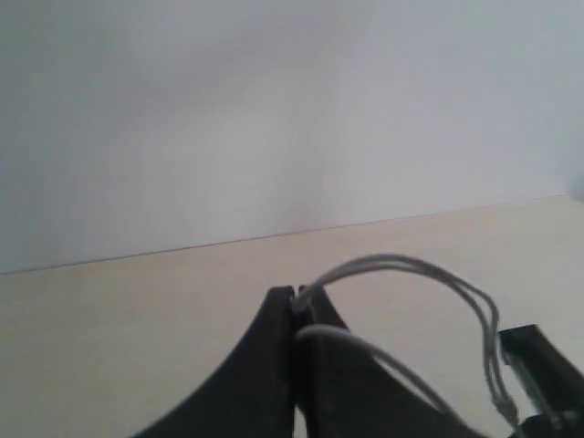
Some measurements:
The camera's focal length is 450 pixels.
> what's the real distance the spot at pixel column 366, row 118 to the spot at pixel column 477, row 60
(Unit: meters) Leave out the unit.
0.174
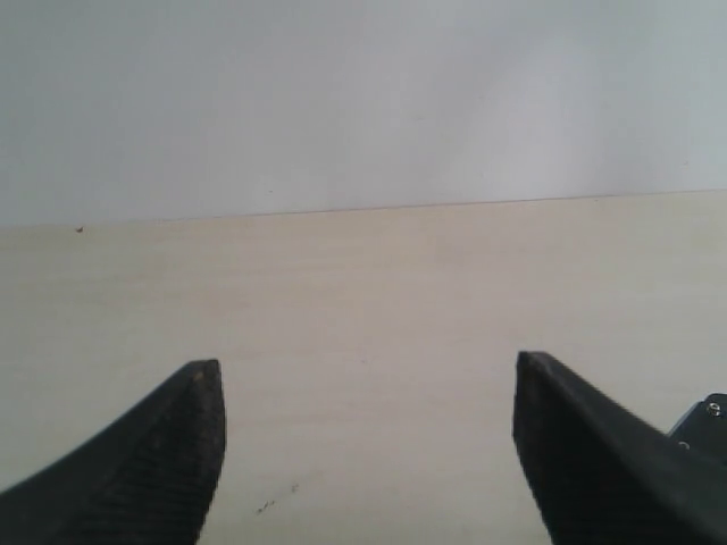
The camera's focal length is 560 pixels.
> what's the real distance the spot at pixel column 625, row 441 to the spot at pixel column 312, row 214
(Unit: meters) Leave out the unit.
0.624
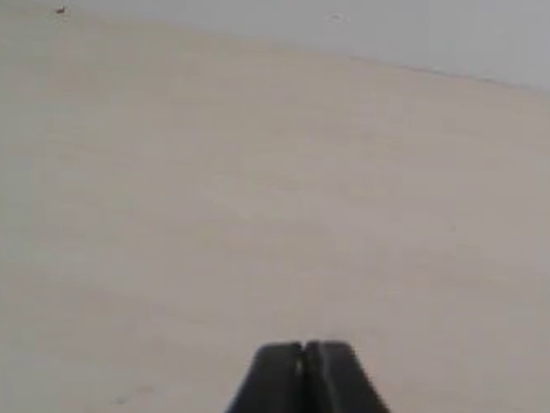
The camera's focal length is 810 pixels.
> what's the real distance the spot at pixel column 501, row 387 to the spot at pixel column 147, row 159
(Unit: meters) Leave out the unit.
0.253
